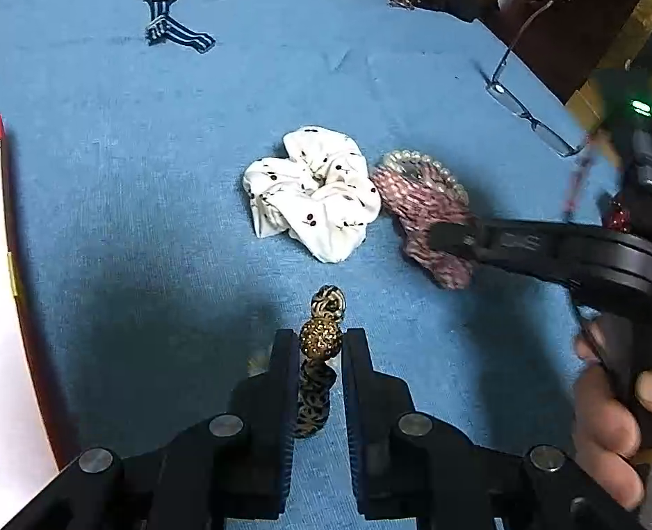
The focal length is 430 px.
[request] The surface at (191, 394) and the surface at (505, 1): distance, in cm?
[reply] roughly 324.3 cm
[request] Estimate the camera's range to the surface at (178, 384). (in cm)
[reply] Roughly 19.2 cm.
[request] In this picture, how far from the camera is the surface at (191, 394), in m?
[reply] Depth: 0.191 m.
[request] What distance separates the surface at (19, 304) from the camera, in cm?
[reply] The depth is 16.1 cm.
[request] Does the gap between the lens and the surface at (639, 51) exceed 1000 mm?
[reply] yes
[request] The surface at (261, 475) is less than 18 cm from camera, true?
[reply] yes
